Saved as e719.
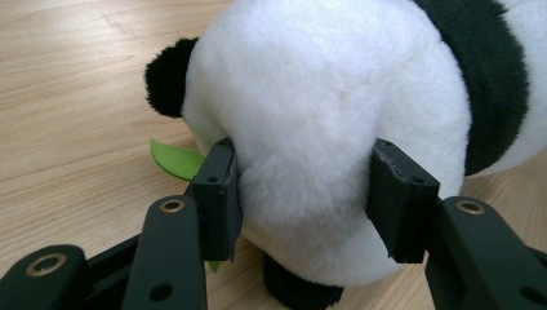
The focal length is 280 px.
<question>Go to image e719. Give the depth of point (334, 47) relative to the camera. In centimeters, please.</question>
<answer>Somewhere near 10.3 centimeters.</answer>
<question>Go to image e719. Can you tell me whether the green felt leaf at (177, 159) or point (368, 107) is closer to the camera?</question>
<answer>Going with point (368, 107).</answer>
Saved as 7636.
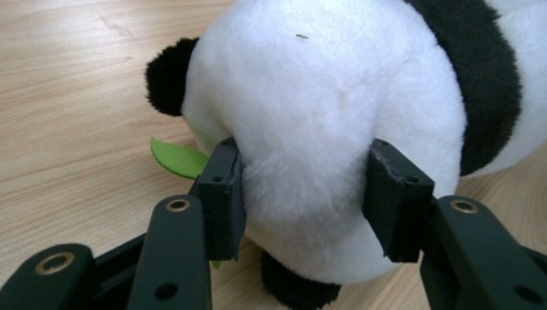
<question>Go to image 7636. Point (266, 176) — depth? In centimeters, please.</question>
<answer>I'd estimate 9.9 centimeters.</answer>
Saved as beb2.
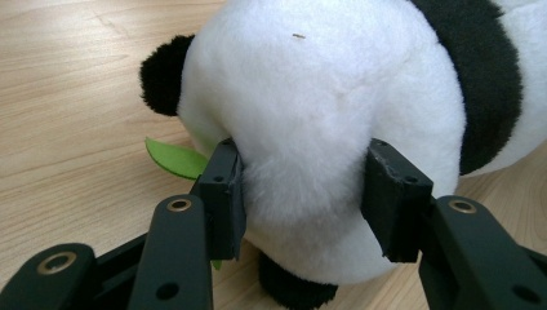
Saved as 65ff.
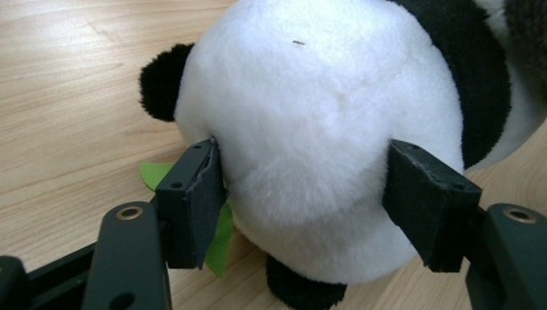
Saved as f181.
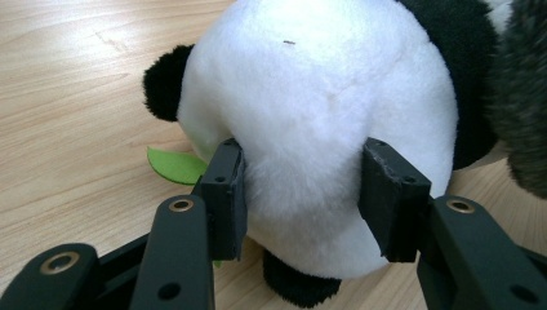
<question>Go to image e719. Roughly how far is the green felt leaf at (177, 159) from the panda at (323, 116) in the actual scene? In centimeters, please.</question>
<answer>That's roughly 8.4 centimeters.</answer>
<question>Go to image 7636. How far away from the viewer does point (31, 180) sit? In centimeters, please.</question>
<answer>Roughly 13.6 centimeters.</answer>
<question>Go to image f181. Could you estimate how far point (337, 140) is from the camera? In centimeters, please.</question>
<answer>9.4 centimeters from the camera.</answer>
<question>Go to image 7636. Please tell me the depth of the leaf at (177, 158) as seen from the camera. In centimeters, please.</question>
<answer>It's roughly 15.5 centimeters from the lens.</answer>
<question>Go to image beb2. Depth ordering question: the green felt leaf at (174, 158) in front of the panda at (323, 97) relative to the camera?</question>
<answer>no</answer>
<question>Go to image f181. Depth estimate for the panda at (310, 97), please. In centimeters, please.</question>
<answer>10.4 centimeters.</answer>
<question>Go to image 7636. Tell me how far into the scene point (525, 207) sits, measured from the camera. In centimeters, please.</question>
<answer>Roughly 23.6 centimeters from the viewpoint.</answer>
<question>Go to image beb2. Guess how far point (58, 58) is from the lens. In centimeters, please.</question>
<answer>Its depth is about 18.1 centimeters.</answer>
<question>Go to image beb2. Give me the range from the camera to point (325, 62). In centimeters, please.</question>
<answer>10.3 centimeters or so.</answer>
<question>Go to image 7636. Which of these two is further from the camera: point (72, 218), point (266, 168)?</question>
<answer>Point (72, 218) is farther.</answer>
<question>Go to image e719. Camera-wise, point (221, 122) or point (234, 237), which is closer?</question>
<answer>Point (234, 237) is the nearer one.</answer>
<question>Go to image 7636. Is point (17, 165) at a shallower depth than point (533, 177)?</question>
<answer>yes</answer>
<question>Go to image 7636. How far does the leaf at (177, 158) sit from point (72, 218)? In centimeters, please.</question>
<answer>Looks like 5.6 centimeters.</answer>
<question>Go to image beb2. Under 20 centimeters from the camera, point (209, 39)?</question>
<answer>yes</answer>
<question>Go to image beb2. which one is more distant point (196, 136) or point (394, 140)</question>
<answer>Farther: point (196, 136)</answer>
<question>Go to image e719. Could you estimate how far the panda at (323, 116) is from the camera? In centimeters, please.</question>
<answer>That's 10.2 centimeters.</answer>
